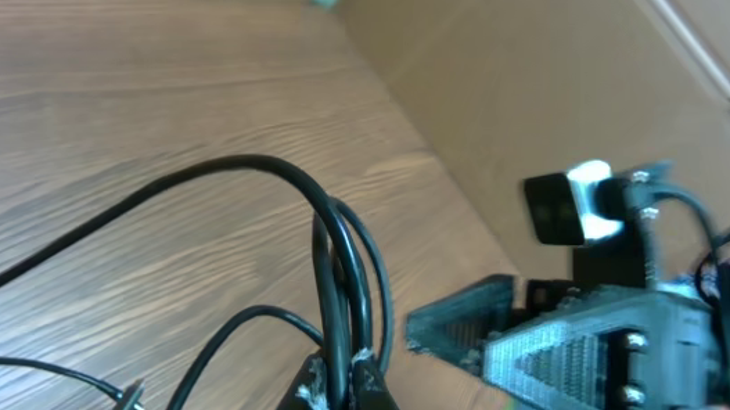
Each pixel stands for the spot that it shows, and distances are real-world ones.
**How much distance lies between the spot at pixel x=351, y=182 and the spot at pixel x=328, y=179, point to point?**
4.6 centimetres.

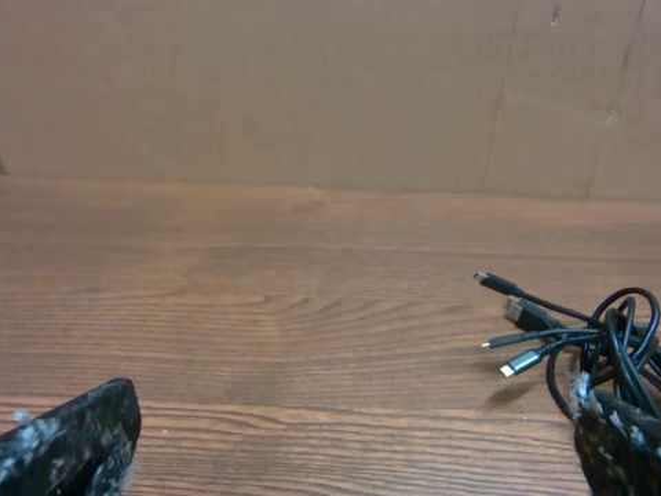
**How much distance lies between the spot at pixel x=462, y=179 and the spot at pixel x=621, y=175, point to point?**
21.9 centimetres.

